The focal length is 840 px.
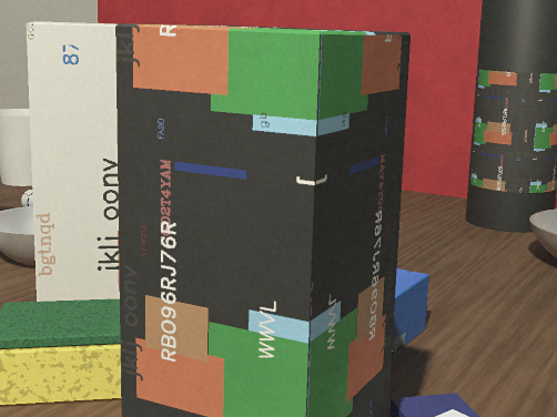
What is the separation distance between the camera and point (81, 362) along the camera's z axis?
1.409 feet

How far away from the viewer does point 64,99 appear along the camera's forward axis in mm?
512

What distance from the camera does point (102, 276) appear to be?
54.0cm

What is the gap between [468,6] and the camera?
931 mm

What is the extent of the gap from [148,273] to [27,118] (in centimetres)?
72.1

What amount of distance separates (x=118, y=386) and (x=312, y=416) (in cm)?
20.0

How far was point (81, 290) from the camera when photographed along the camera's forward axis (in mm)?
540

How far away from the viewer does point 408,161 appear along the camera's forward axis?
3.281 feet

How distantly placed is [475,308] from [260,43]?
399 millimetres

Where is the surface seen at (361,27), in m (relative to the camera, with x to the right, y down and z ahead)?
(0.099, -0.217, 1.001)

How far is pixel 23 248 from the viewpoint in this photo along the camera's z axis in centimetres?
63.8

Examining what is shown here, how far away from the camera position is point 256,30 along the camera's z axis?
0.240m

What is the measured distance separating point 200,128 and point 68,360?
0.712 ft

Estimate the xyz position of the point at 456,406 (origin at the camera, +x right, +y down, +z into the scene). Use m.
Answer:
(0.079, 0.088, 0.368)

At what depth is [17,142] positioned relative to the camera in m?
0.952

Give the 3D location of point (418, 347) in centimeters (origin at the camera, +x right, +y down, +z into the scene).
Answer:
(8.7, 8.7, 51.9)

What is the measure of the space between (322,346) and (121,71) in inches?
4.20
